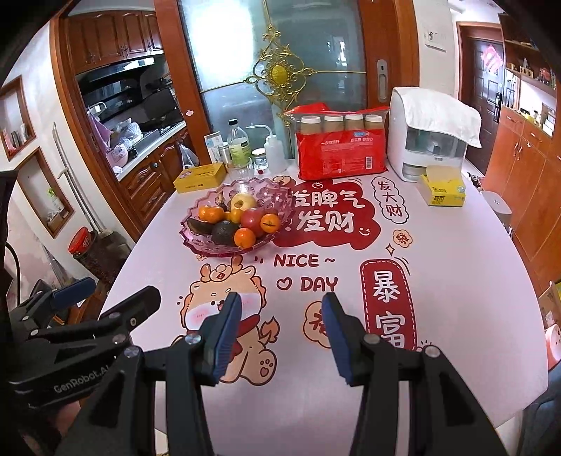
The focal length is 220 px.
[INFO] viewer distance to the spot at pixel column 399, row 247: 16.7 inches
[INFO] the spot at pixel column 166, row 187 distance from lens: 63.8 inches
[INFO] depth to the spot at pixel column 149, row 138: 54.6 inches
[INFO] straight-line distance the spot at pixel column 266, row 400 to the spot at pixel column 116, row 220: 58.0 inches
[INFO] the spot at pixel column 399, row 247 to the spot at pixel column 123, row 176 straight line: 61.6 inches
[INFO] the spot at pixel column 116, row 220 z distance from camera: 45.4 inches
